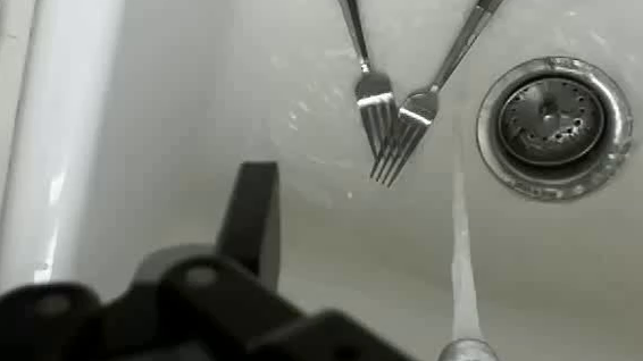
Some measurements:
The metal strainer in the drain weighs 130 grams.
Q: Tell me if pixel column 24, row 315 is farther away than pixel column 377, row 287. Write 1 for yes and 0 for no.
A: 0
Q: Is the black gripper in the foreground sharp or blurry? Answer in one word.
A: blurry
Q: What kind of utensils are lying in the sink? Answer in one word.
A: forks
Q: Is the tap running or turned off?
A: running
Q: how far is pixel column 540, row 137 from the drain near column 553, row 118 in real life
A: From the drain near column 553, row 118 to pixel column 540, row 137 it is 0.017m.
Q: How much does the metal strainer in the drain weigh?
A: The metal strainer weighs 130 grams.
